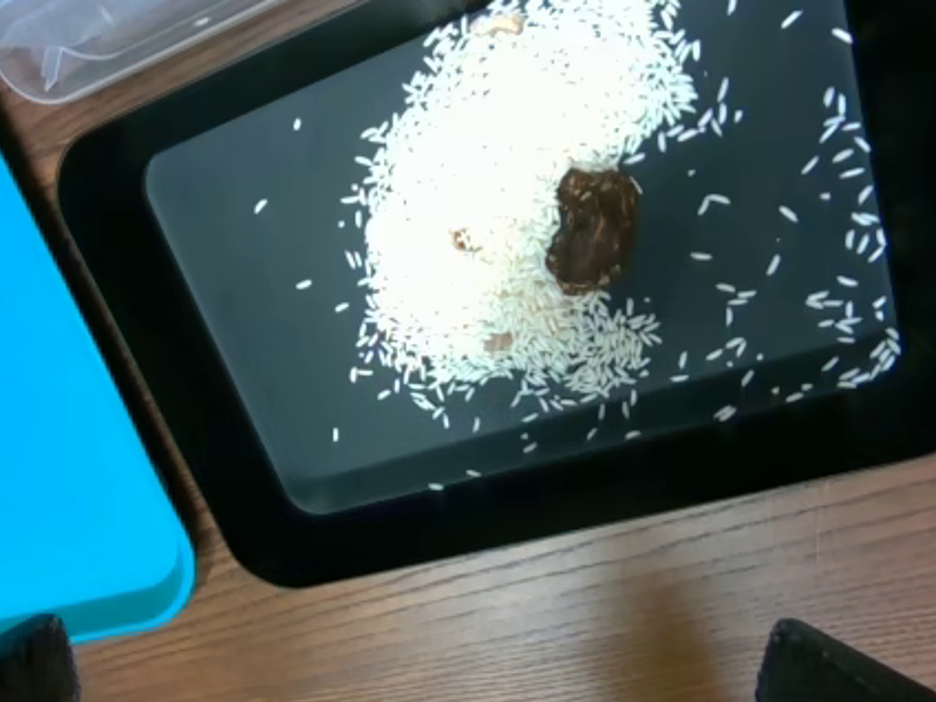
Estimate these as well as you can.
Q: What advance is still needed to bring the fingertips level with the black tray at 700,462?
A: It's 16.6 cm.
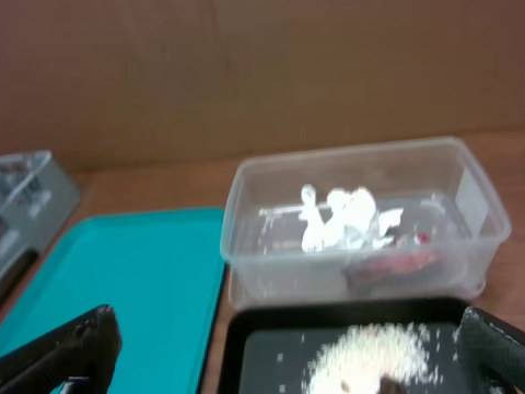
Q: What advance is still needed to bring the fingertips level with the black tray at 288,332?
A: It's 24.7 cm.
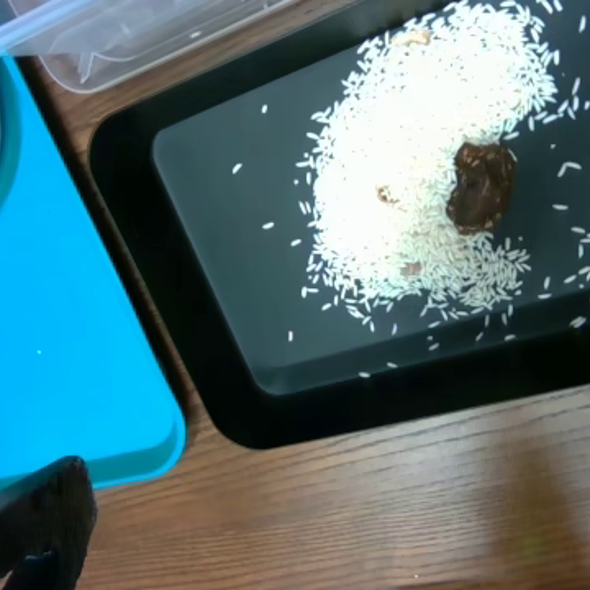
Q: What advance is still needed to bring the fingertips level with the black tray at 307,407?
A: It's 18.7 cm.
